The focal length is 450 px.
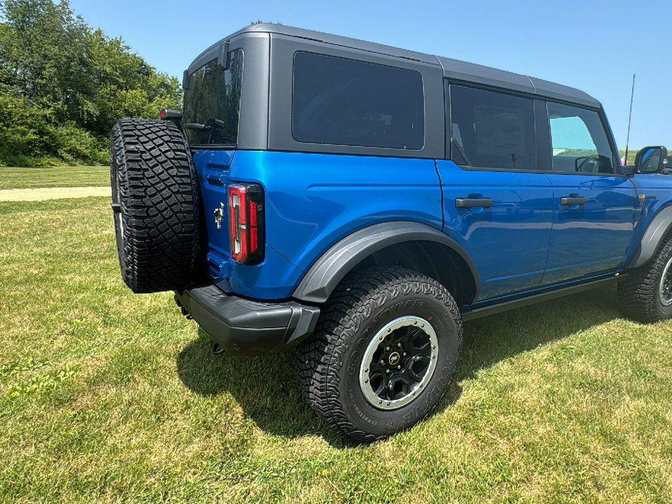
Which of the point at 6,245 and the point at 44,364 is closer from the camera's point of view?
the point at 44,364

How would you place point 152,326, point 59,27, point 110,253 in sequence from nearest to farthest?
1. point 152,326
2. point 110,253
3. point 59,27

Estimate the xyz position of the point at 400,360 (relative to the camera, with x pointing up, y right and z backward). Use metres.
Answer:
(-0.60, 0.36, -2.47)

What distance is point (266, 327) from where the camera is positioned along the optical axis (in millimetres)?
2100

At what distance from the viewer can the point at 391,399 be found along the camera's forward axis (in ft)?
8.11

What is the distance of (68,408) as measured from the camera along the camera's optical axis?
108 inches

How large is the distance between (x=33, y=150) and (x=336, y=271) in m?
36.9

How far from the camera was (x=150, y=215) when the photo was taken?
7.55ft

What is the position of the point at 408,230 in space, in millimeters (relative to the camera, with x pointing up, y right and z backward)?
(114, 382, -2332)

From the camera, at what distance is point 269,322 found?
210cm

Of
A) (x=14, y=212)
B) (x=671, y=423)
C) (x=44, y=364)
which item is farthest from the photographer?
(x=14, y=212)

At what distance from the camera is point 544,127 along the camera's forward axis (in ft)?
10.4

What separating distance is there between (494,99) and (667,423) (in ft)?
7.40

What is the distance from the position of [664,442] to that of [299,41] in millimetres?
2850

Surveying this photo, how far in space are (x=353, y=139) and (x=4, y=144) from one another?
35683 mm

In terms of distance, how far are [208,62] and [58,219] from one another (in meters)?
7.70

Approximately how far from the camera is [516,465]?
2.19m

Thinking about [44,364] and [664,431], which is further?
[44,364]

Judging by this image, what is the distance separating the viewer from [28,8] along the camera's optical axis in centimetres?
4349

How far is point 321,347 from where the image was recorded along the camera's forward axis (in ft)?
7.31

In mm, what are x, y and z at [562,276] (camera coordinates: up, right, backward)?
(-191, 1749, -3329)

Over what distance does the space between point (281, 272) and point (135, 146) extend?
99cm

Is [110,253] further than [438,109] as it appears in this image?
Yes
